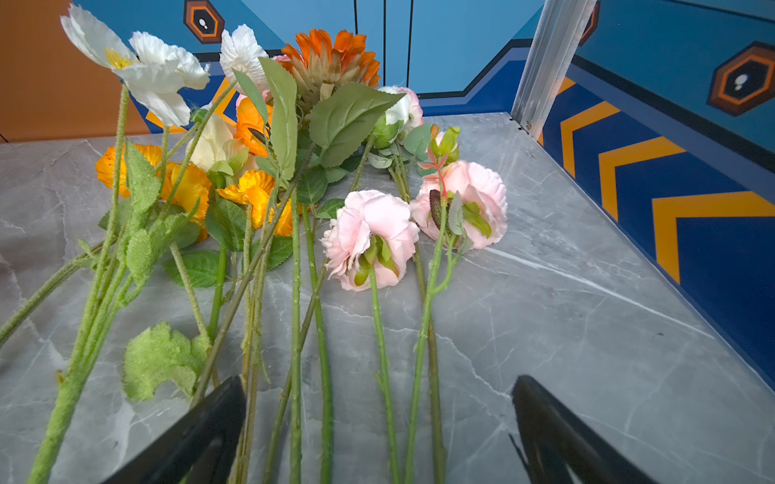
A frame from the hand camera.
Gripper aimed at the hairy green stem at pixel (383, 378), within 3 centimeters?
Answer: nope
gripper has to go left to reach the leaf at pixel (343, 118)?
Answer: yep
How much more must the gripper move forward for its fingers to be level with the hairy green stem at pixel (383, 378)? (Unit: cm)
Answer: I'd say 5 centimeters.
how far do the fingers have to go forward to get to the leaf at pixel (343, 118)
(Unit: cm)
Answer: Roughly 17 centimeters ahead of the tips.
